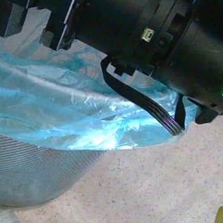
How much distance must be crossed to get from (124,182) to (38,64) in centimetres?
35.9

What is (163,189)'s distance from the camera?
516mm

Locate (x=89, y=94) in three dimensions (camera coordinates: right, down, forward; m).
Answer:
(-0.013, -0.010, 0.175)

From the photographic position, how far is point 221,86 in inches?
6.83

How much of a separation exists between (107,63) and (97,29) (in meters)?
0.026

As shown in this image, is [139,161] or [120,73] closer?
[120,73]

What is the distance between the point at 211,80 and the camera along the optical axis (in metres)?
0.173

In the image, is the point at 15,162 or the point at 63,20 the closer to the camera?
the point at 63,20

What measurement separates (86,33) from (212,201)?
1.511ft

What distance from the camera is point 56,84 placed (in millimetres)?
168

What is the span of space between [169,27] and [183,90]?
0.127 feet

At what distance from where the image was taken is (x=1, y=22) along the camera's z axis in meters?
0.152

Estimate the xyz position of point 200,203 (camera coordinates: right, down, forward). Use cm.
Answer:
(15.0, 15.8, 53.2)

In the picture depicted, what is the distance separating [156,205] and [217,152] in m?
0.202

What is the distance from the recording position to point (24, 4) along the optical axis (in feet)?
0.489

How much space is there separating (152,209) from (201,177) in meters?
0.135

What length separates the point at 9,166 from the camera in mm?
283

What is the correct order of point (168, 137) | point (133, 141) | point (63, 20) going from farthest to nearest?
point (168, 137) > point (133, 141) > point (63, 20)

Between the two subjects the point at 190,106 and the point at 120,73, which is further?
the point at 190,106

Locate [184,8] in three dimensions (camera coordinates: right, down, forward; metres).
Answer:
(0.039, -0.055, 0.166)

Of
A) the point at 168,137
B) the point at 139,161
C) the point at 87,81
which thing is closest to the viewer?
the point at 87,81

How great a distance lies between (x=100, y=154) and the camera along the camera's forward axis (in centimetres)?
32.8

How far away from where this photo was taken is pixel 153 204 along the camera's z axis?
491 mm
